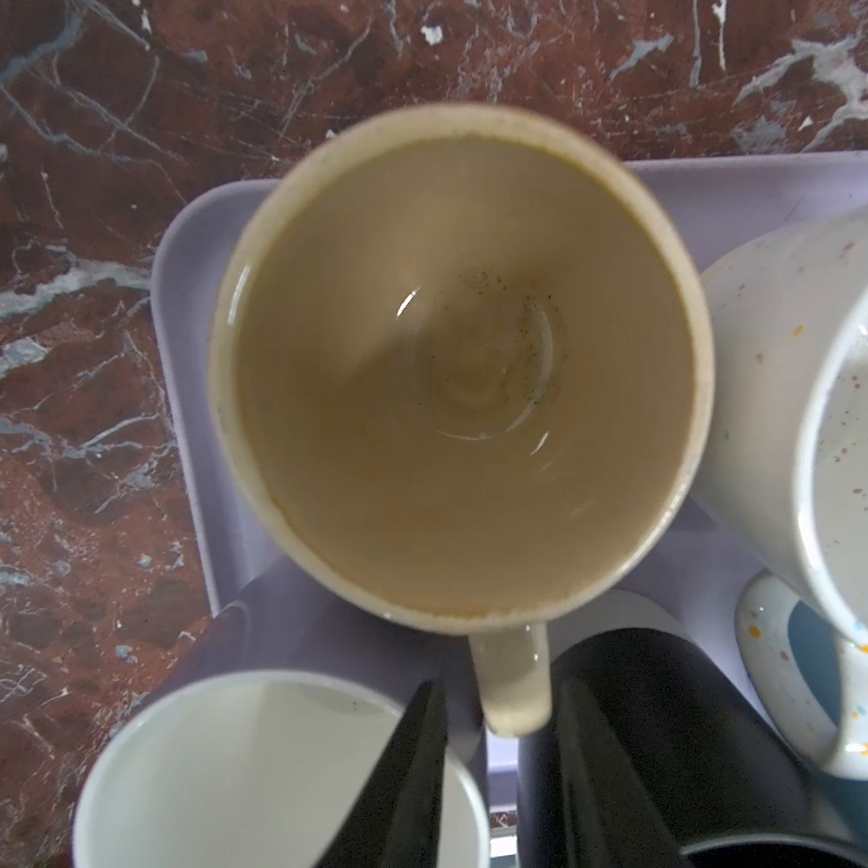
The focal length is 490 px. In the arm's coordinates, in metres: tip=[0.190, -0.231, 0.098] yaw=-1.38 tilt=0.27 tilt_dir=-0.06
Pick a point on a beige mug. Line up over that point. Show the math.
Beige mug: pixel (456, 360)
Where the gripper would land: (495, 673)
Error right in the picture ≈ -0.008 m
Error up in the picture ≈ 0.060 m
Picture right, in the arm's axes = (cos(yaw), sin(yaw)) = (cos(-1.38), sin(-1.38)) = (0.190, -0.982)
Picture up, in the arm's axes = (-sin(yaw), cos(yaw)) = (0.982, 0.190)
Move = error right × picture right + error up × picture up = -0.008 × (0.190, -0.982) + 0.060 × (0.982, 0.190) = (0.057, 0.019) m
Goal = tip + move = (0.190, -0.231) + (0.057, 0.019) = (0.247, -0.212) m
Length of the move = √(0.057² + 0.019²) = 0.060 m
Lined up to begin with (within 0.02 m)? 0.060 ≥ 0.02, so no
